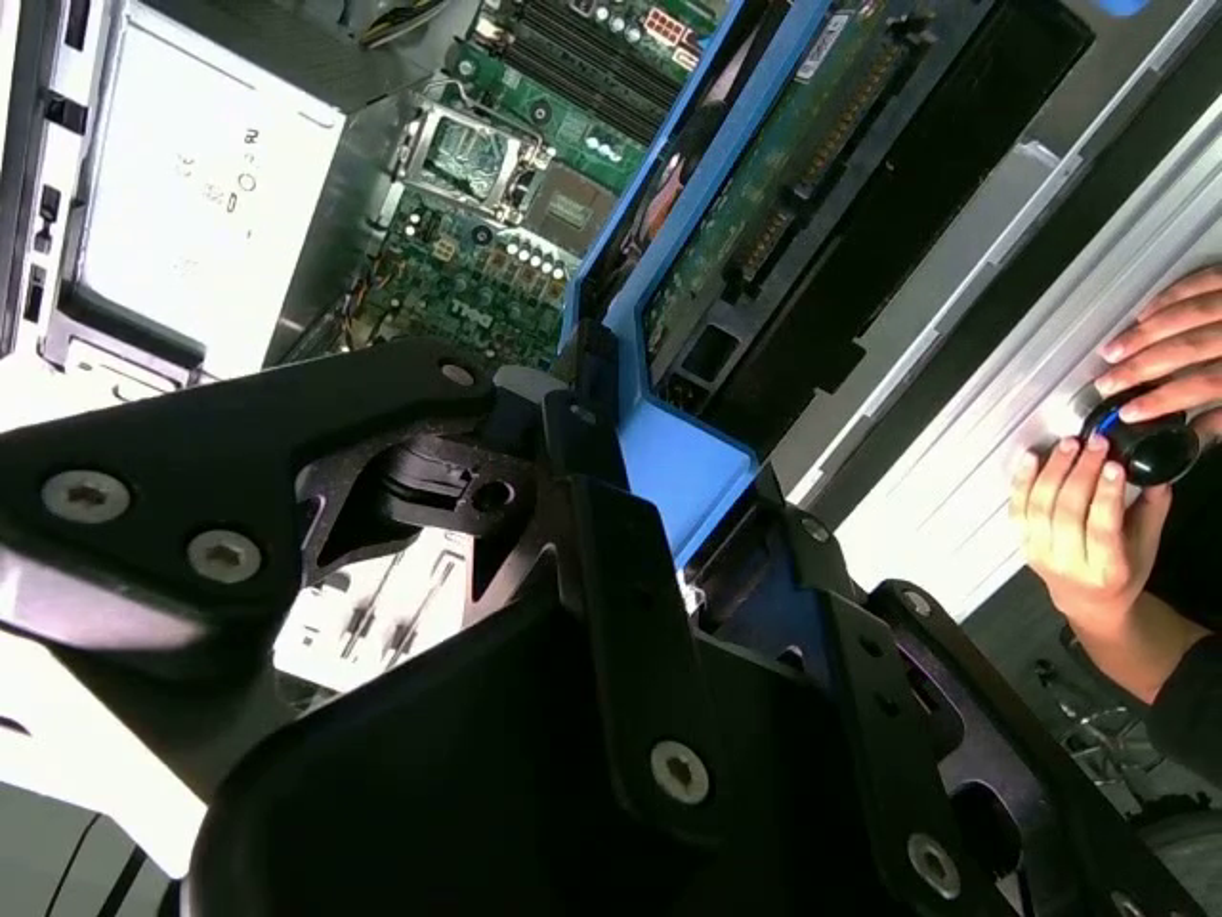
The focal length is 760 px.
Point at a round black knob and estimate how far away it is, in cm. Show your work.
Position in the image: (1156, 449)
Opposite edges: (1104, 402), (1185, 474)
Size in pixels = sqrt((1185 - 1104)^2 + (474 - 402)^2) = 108 px
Actual size: about 6.6 cm
Distance from the camera = focal length * actual size / size in pixels = 760 * 6.6 / 108 = 46.4 cm
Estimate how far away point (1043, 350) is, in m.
0.49
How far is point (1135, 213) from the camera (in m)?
0.44
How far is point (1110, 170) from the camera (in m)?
0.26
